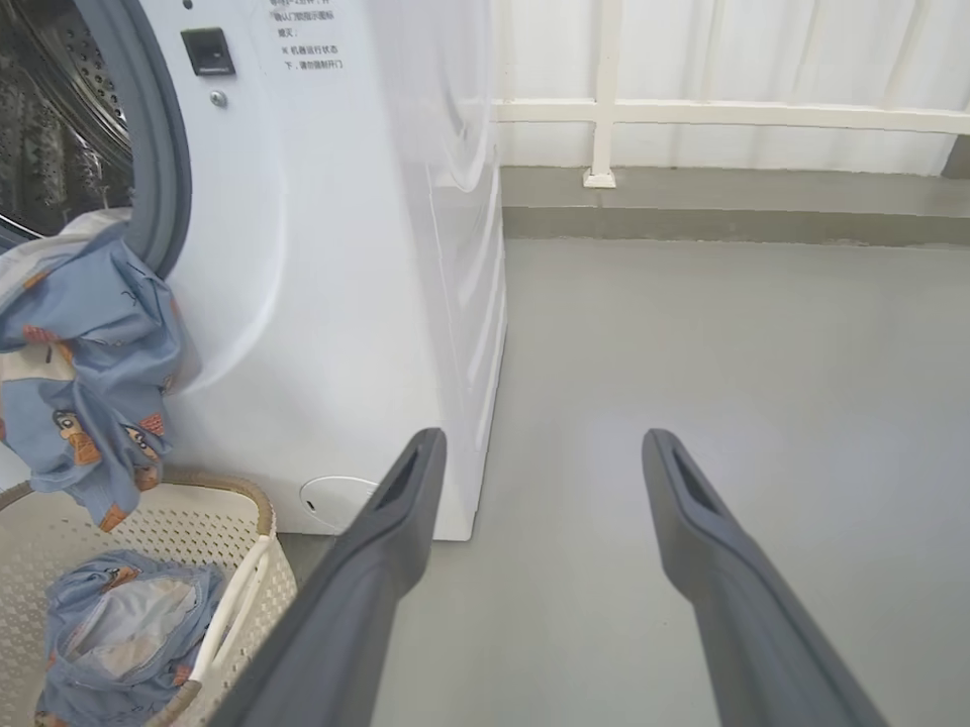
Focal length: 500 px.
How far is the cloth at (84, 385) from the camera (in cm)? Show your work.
Real size ≈ 19.6 cm
Edge pixels: (11, 250), (141, 490)
Size in pixels = √((141 − 11)² + (490 − 250)²) = 273 px
Depth = focal length × real size / size in pixels = 500 × 19.6 / 273 = 35.9 cm
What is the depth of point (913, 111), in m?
0.94
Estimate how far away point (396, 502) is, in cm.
7.4
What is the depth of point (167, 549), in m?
0.51
